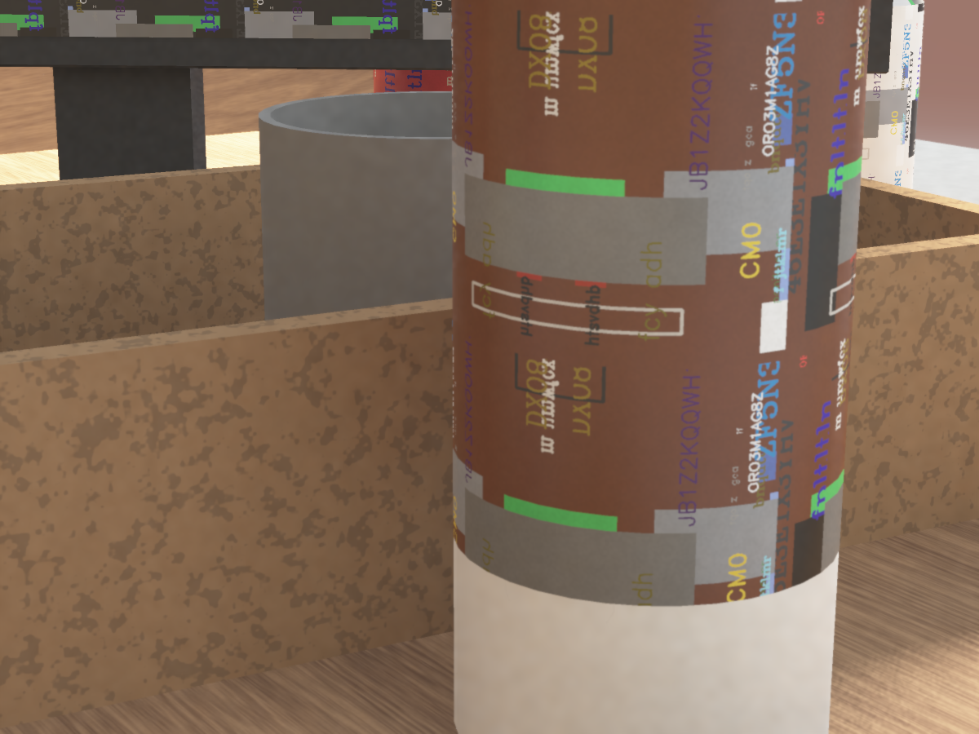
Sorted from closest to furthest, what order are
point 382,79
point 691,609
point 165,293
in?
point 691,609 < point 165,293 < point 382,79

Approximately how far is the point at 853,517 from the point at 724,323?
0.545 feet

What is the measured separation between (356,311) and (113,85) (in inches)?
14.62

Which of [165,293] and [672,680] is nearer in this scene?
[672,680]

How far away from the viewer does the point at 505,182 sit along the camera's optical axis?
0.318 meters

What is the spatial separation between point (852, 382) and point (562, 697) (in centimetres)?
15.1

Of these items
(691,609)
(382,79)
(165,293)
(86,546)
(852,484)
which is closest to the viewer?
(691,609)

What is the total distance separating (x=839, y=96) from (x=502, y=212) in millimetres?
62

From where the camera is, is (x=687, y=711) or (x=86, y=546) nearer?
(x=687, y=711)

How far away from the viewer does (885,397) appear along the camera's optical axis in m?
0.459

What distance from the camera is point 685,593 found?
32.5 cm

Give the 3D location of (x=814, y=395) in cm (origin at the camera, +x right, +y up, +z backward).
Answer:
(5.8, -0.5, -32.7)

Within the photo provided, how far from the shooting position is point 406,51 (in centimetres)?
70.8

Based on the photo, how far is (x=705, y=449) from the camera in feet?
1.046

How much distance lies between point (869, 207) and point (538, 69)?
25.6 centimetres

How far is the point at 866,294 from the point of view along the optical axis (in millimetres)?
448

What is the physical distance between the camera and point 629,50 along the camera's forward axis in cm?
30.0

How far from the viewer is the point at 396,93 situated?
513 mm

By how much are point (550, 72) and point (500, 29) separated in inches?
0.51

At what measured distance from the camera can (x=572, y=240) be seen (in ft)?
1.024

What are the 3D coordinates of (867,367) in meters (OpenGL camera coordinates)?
(0.094, 0.000, -0.454)

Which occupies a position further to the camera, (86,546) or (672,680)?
(86,546)

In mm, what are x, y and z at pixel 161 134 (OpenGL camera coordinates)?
(-131, 93, -731)
